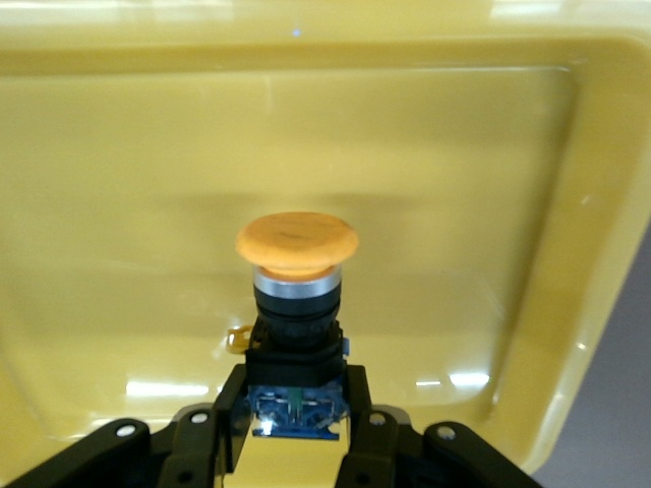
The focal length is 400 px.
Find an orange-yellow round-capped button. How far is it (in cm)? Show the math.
Pixel: (295, 244)
Opposite edges: (236, 246), (356, 246)
Span in pixels = 356 - 236 = 120 px
Physical span ≈ 4.1 cm
Distance = focal length · physical span / span in pixels = 400 · 4.1 / 120 = 13.7 cm
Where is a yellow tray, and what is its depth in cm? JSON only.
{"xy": [475, 132], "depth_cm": 16.6}
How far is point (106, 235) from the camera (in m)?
0.184
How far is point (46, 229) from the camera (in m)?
0.182
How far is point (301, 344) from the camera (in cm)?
13.5
